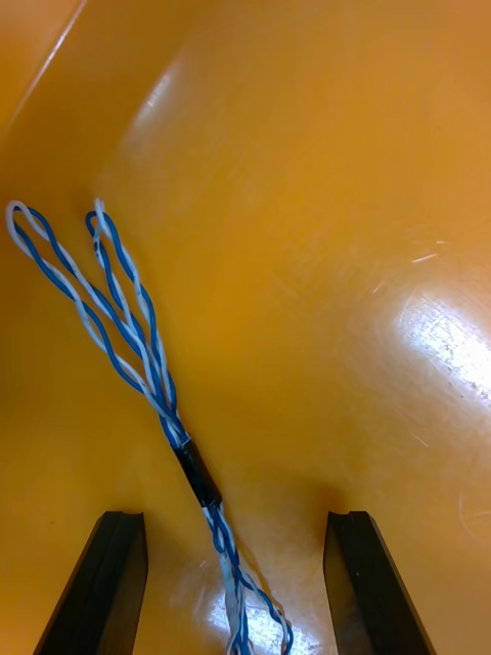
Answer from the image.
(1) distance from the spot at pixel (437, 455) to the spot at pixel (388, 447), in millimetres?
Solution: 13 millimetres
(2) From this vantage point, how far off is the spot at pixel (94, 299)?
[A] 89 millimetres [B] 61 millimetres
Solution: [A]
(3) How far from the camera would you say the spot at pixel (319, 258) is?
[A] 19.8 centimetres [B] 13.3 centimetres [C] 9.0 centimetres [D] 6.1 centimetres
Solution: [C]
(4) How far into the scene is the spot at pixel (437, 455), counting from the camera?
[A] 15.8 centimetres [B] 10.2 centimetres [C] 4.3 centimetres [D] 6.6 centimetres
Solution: [B]
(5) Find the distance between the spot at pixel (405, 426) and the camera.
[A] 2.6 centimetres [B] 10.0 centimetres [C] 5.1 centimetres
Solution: [B]
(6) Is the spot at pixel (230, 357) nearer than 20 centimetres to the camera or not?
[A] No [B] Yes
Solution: [B]
